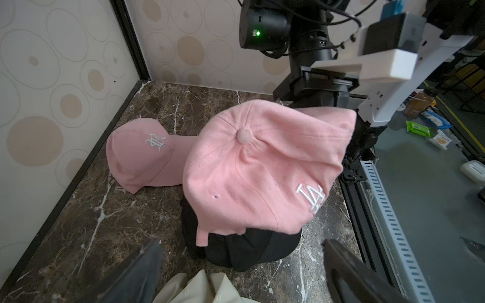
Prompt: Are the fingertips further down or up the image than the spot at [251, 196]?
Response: down

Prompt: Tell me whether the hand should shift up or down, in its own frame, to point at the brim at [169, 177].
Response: down

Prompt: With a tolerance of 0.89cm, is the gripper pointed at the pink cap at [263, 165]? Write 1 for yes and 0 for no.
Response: 0

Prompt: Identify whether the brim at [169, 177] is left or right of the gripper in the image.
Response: left

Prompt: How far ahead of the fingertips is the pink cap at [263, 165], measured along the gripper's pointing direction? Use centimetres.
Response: 7.1cm

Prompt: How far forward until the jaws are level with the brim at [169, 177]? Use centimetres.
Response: 30.5cm

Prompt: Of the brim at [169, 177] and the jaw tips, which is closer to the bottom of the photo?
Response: the jaw tips

